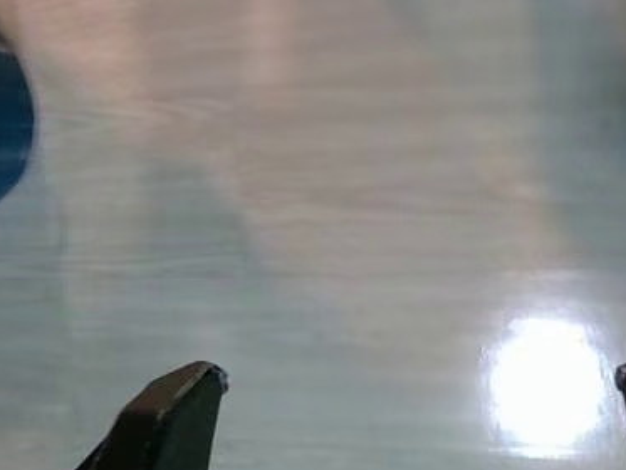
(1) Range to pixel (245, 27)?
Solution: Roughly 24.2 inches from the viewpoint.
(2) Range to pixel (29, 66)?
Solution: Roughly 26.5 inches from the viewpoint.
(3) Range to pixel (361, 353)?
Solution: Roughly 25.4 inches from the viewpoint.
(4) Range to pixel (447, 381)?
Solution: Roughly 24.8 inches from the viewpoint.
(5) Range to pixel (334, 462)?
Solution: Roughly 26.4 inches from the viewpoint.
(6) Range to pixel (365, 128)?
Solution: Roughly 23.8 inches from the viewpoint.
